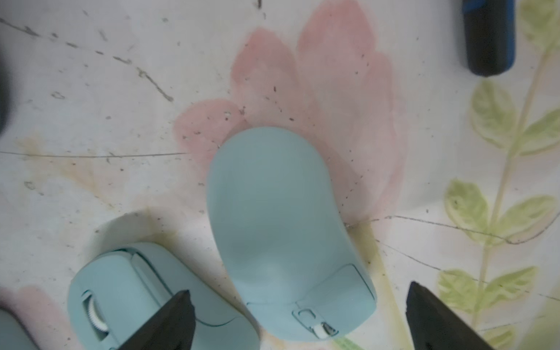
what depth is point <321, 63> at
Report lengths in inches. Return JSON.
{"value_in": 4.1}
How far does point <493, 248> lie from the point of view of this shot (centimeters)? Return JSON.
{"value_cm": 12.5}
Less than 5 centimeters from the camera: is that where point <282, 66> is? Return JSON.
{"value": false}
